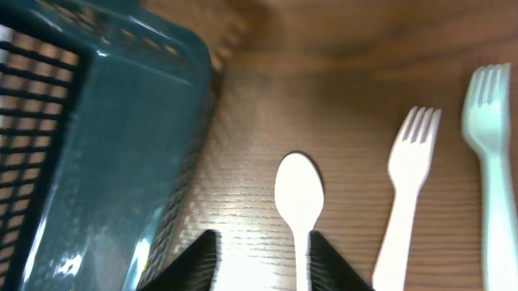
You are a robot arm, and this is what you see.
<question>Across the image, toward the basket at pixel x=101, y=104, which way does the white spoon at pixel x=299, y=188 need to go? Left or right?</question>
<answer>left</answer>
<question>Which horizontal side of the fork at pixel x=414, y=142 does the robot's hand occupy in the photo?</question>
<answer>left</answer>
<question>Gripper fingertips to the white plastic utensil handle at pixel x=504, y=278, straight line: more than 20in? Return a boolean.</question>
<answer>false</answer>
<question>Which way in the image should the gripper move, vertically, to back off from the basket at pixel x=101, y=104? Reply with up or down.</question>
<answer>down</answer>
